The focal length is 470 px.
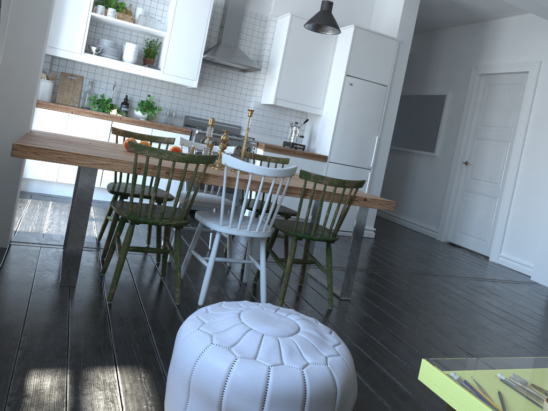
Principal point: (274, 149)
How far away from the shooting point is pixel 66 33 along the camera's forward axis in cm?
455

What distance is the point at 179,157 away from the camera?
2376 mm

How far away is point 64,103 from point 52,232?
1.98 meters

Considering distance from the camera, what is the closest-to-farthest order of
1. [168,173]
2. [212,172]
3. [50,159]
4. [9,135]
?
1. [50,159]
2. [168,173]
3. [212,172]
4. [9,135]

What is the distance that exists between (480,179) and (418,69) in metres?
2.23

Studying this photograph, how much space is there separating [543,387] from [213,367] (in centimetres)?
713

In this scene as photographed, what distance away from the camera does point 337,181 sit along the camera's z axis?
277cm

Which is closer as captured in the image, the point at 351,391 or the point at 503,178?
the point at 351,391

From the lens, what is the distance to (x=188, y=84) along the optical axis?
507 cm

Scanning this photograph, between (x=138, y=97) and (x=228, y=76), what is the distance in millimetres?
1074

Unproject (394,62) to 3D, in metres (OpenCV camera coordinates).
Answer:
(1.40, -1.02, 5.50)

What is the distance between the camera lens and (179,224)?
2475mm

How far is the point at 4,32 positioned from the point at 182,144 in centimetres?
142

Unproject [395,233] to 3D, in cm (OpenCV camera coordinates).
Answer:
(167, 115, 646)

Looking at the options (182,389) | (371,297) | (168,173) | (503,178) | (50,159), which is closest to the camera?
(182,389)

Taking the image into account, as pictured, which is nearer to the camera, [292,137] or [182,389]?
[182,389]

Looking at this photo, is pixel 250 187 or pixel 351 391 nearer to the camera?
pixel 351 391

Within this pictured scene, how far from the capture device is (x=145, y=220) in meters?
2.39

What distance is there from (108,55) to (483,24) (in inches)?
195

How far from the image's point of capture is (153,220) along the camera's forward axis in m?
2.41

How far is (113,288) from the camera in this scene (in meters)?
2.38

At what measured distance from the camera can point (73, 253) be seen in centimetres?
247

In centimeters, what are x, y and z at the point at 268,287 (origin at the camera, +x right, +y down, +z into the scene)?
(-4, 91, 311)
